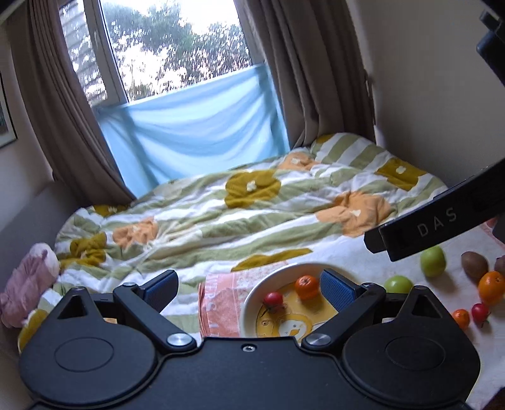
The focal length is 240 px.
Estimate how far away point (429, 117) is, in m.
0.837
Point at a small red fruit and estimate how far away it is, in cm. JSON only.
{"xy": [273, 298], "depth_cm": 34.8}
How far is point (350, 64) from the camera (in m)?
1.134
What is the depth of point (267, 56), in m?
1.081
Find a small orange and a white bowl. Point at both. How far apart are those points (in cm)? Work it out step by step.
Small orange: at (306, 286), depth ~ 34.7 cm
White bowl: at (252, 293), depth ~ 36.0 cm
Gap across the image ~ 8.4 cm
Depth gap = 36.0 - 34.7 = 1.3 cm
Distance = sqrt(gap across the image**2 + depth gap**2) = sqrt(8.4**2 + 1.3**2) = 8.5 cm
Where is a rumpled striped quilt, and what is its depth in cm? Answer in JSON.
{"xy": [221, 205], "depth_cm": 102.5}
